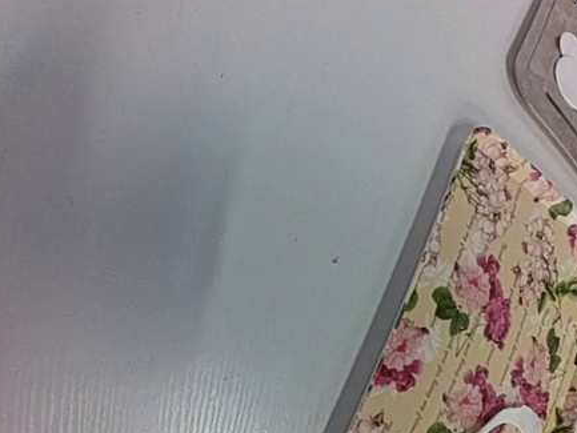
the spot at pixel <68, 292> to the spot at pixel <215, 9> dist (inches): 7.2
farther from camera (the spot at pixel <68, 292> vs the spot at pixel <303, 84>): spot at pixel <303, 84>
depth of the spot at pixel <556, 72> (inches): 14.2
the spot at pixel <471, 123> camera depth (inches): 12.3
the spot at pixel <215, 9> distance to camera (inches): 10.1
